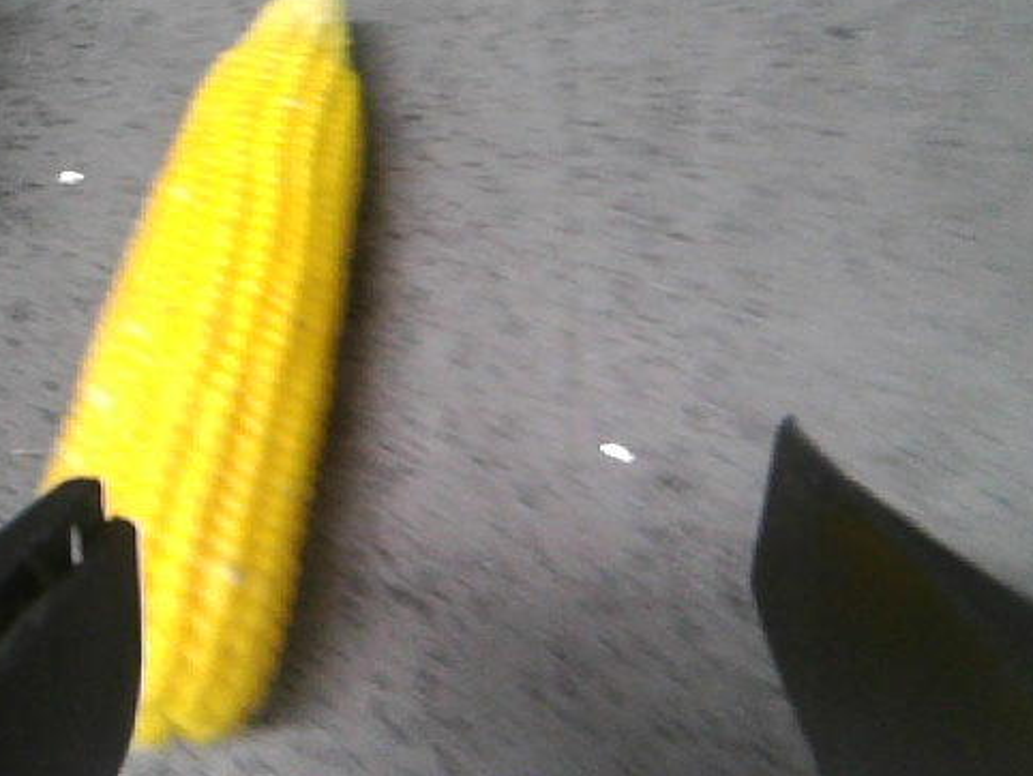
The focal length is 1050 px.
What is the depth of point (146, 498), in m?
0.195
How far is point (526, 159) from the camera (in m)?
0.278
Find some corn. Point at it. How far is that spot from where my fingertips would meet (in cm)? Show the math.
Where the fingertips would meet: at (447, 545), depth ≈ 11.7 cm
Corn: at (196, 419), depth ≈ 20.3 cm
Ahead = object depth - fingertip depth = 20.3 - 11.7 = 8.6 cm
Right of the fingertips ≈ -4.6 cm
Down from the fingertips ≈ -0.1 cm
Distance = √(ahead² + right² + down²) = √(8.6² + (-4.6)² + (-0.1)²) = 9.8 cm
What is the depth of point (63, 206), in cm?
28.7
